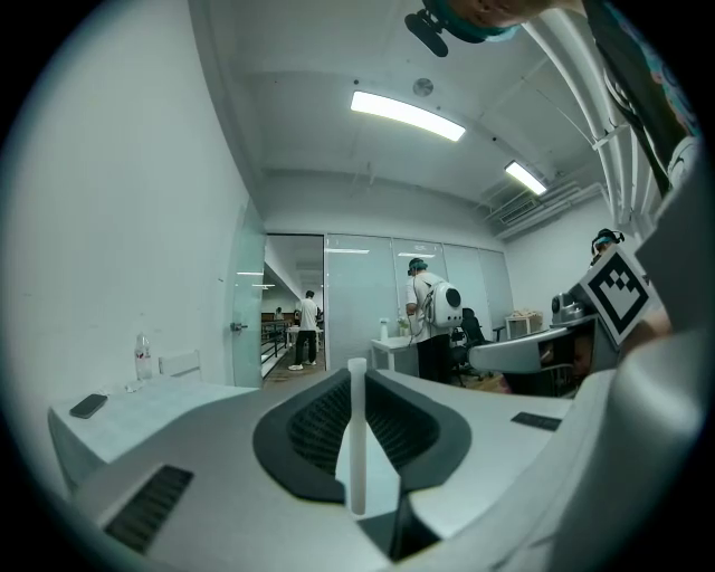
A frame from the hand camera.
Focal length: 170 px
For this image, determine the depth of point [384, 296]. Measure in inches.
approximately 95.9 in
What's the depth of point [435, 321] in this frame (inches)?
approximately 53.7 in
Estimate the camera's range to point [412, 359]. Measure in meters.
approximately 2.212 m
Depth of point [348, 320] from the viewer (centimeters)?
approximately 225.1 cm
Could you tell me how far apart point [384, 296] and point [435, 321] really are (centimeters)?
approximately 111.3 cm
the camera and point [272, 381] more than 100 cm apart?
yes
